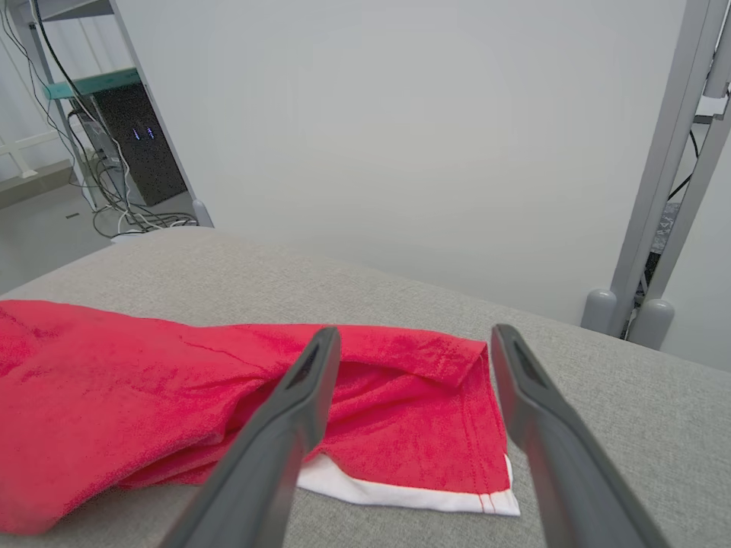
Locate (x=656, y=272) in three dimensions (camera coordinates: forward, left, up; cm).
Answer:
(44.5, -37.7, 0.4)

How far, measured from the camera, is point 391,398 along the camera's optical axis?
0.203 metres

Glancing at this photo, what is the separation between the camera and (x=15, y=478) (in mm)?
173

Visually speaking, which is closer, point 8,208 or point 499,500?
point 499,500

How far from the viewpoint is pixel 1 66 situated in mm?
1605

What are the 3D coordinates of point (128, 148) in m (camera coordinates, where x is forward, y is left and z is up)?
(1.321, 0.760, 0.403)

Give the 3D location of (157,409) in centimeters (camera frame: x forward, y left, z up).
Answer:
(18.8, 10.0, -6.6)

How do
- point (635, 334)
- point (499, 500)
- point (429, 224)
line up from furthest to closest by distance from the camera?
point (429, 224) > point (635, 334) > point (499, 500)

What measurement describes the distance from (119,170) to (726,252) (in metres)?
1.623

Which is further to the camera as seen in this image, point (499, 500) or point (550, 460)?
point (499, 500)

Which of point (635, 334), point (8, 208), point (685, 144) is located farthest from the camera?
point (8, 208)

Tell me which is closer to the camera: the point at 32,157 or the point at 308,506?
the point at 308,506

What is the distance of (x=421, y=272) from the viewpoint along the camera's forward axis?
2.218 feet

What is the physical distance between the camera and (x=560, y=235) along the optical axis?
491mm

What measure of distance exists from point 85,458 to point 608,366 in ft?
0.980

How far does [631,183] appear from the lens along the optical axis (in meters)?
0.411

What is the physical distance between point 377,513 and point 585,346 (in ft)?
0.615

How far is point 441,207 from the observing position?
1.925 feet

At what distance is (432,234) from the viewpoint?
623 mm

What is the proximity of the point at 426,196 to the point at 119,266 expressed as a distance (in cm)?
41.9

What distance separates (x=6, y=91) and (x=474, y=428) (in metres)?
2.227

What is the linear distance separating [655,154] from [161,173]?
1458 millimetres

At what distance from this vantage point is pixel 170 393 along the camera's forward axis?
193 millimetres
